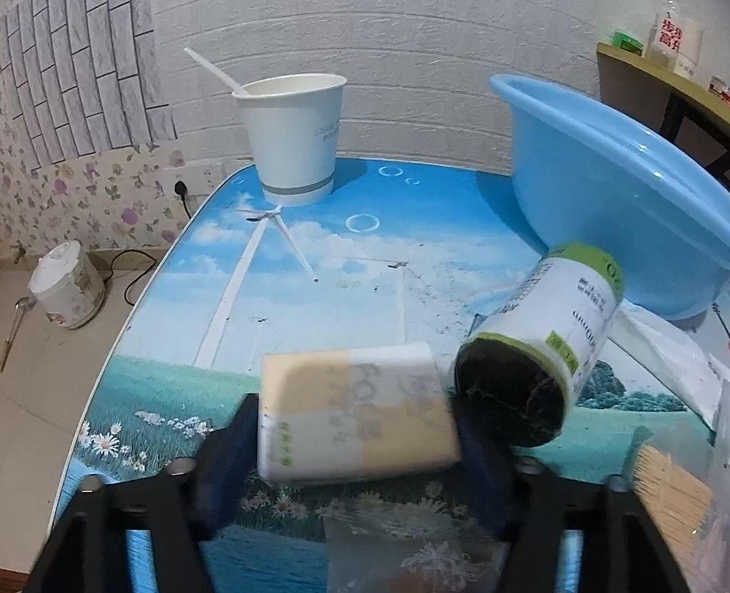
How far away from the viewer does the table at pixel column 302, row 272 sit, in mm?
Approximately 176 millimetres
Would the roll at pixel column 540, row 347 be farther from the viewpoint than the spot at column 281, row 229? Answer yes or no.
No
What is the depth value of the paper cup at pixel column 294, row 137, in mm?
Approximately 180 millimetres
Of the blue basin at pixel column 626, row 207 and the tissue pack at pixel column 356, row 412, which has the smaller depth?
The tissue pack
Would you say the spot at column 175, row 135 lies more than 950 millimetres from where the camera is? Answer yes or no.
No
Does the spot at column 496, row 265 or the spot at column 279, row 477 sit farther from the camera?
The spot at column 496, row 265
How far from the camera would you say the spot at column 361, row 176 is, in mm?
Approximately 252 millimetres
